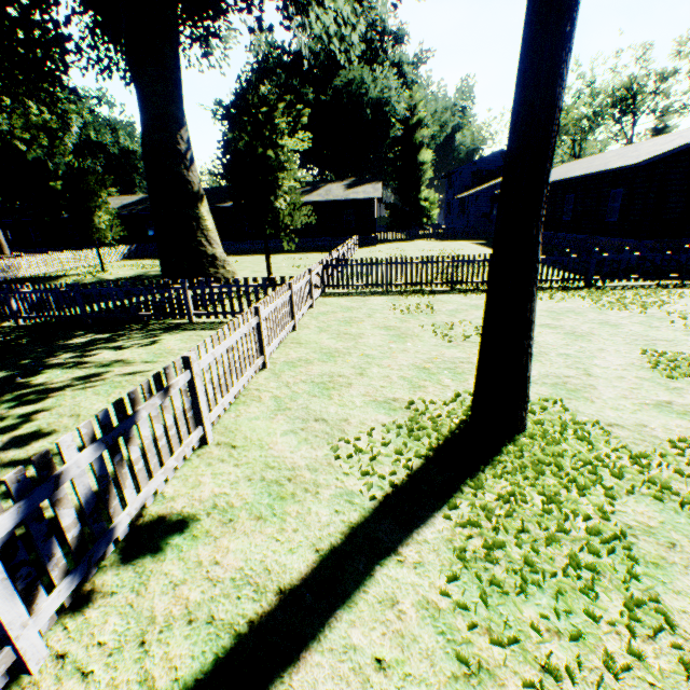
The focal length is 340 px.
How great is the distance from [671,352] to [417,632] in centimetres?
753

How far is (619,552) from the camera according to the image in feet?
9.65

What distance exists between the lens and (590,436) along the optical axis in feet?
14.6

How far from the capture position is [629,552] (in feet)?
9.45

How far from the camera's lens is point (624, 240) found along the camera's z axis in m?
17.9

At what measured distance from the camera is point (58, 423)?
211 inches

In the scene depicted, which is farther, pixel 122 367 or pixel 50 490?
pixel 122 367

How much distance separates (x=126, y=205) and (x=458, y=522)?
49628mm

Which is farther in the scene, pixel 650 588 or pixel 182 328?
pixel 182 328

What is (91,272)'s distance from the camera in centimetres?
2459

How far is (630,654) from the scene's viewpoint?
227 centimetres

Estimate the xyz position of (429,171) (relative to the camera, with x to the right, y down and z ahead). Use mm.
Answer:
(9736, -19906, 39688)

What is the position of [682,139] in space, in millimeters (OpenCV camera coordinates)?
(16058, -9758, 16391)

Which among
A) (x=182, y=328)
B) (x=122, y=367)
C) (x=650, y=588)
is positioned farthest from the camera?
(x=182, y=328)

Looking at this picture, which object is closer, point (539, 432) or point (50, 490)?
point (50, 490)

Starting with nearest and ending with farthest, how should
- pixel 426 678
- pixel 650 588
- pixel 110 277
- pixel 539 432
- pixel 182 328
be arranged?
pixel 426 678, pixel 650 588, pixel 539 432, pixel 182 328, pixel 110 277

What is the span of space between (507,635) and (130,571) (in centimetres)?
304

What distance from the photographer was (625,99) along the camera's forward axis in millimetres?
45406

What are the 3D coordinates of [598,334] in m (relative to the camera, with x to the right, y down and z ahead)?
(5.84, -0.24, 7.94)

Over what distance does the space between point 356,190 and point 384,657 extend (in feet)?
117

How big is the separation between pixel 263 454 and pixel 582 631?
3409mm

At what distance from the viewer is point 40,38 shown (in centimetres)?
1572

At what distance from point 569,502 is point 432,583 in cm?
173
